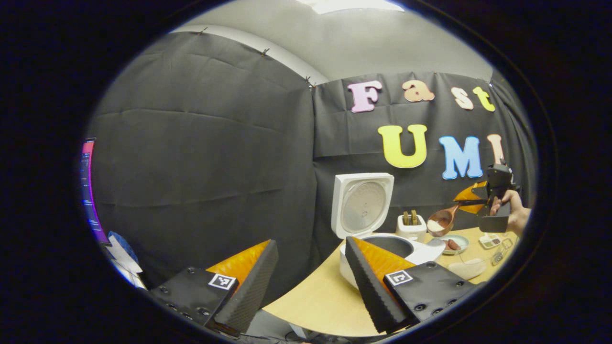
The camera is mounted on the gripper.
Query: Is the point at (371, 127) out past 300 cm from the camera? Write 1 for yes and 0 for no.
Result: 0
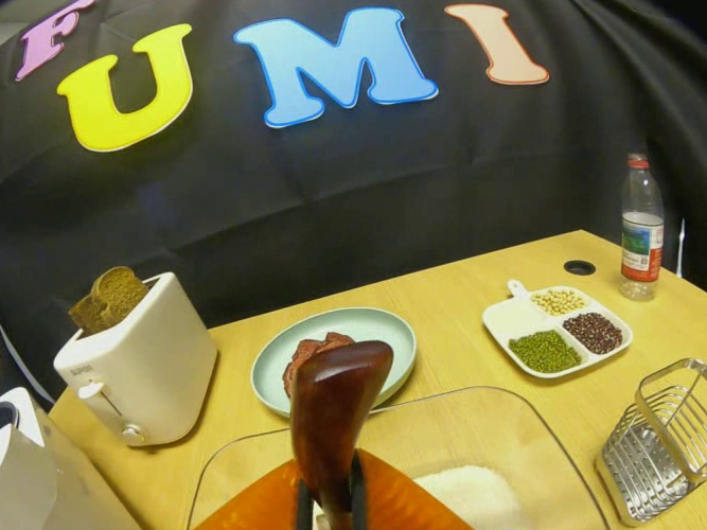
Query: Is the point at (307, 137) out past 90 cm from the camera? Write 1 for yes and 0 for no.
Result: 0
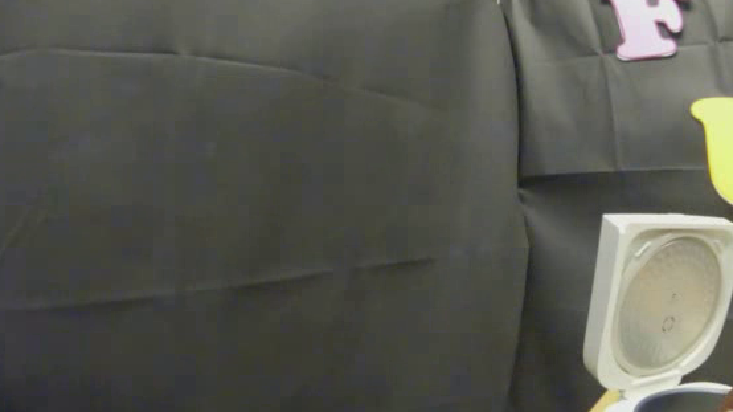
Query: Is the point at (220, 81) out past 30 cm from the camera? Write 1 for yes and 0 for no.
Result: 1
